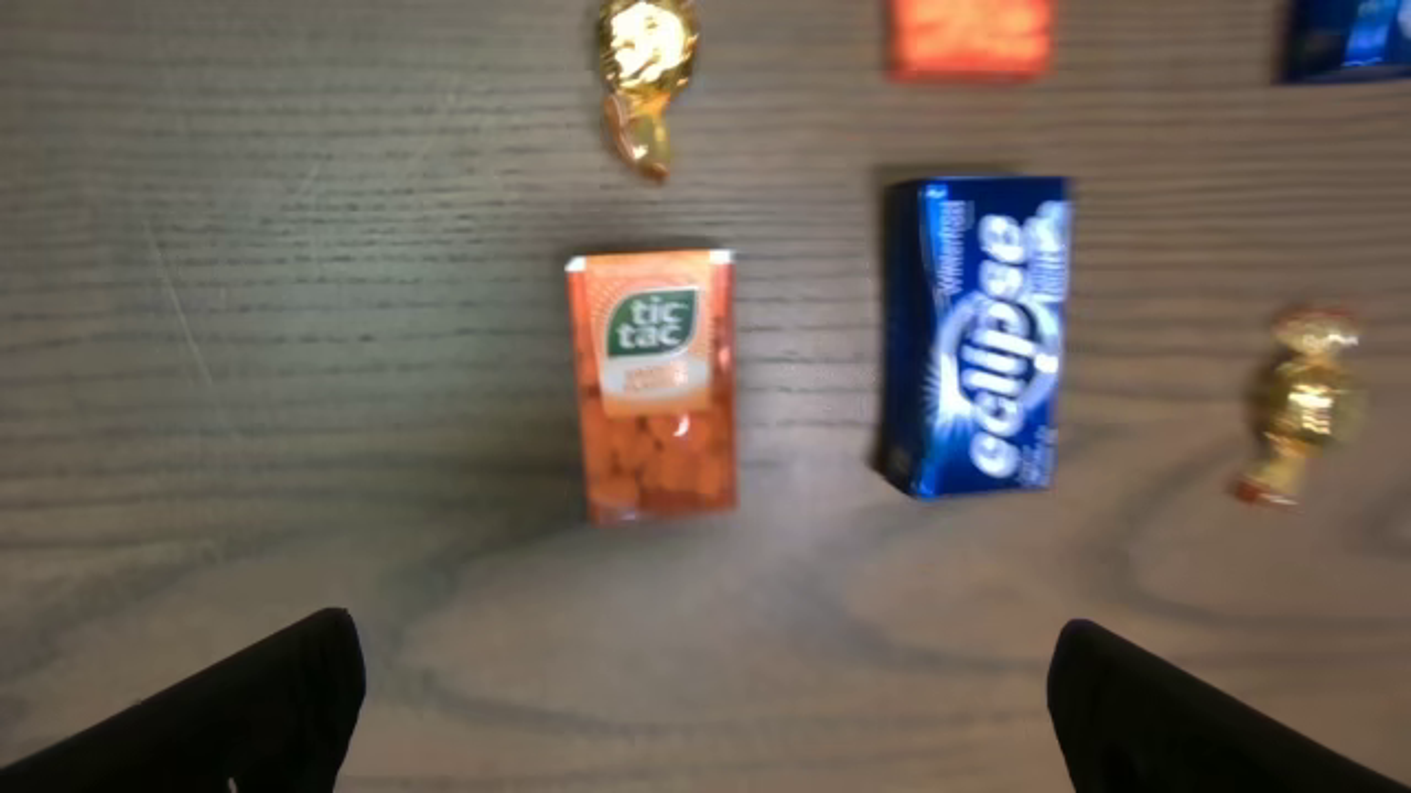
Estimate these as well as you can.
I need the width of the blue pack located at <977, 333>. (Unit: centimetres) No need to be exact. 4 centimetres
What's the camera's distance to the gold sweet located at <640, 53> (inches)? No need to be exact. 6 inches
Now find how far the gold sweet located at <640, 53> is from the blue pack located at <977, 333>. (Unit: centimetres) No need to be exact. 10 centimetres
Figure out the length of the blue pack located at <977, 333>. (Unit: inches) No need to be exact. 3 inches
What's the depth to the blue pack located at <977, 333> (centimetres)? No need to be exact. 17 centimetres
